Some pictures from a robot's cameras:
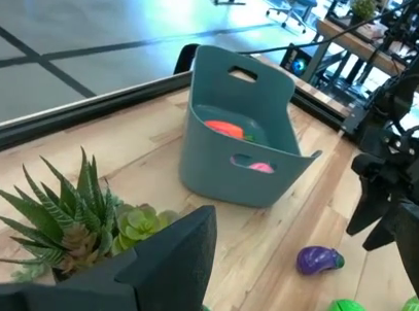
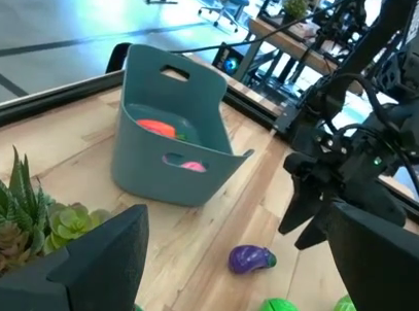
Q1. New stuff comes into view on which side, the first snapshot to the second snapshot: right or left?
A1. right

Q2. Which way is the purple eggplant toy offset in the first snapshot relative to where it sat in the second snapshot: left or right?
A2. right

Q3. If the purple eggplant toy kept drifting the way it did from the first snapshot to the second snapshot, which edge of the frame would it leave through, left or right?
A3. left

